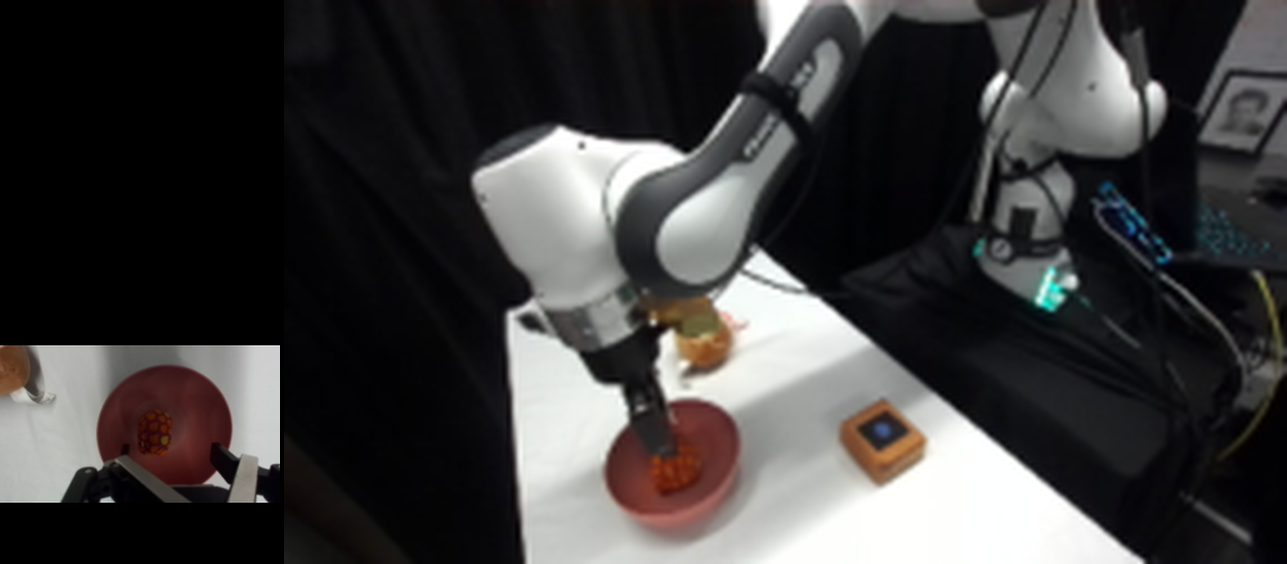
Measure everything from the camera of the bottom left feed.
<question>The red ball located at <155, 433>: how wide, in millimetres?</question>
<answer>43 millimetres.</answer>
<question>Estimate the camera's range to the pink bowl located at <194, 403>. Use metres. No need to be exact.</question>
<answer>0.22 metres.</answer>
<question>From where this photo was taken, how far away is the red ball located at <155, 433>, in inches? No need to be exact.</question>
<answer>8 inches.</answer>
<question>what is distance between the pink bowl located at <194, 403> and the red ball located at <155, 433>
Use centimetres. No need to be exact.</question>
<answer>8 centimetres.</answer>
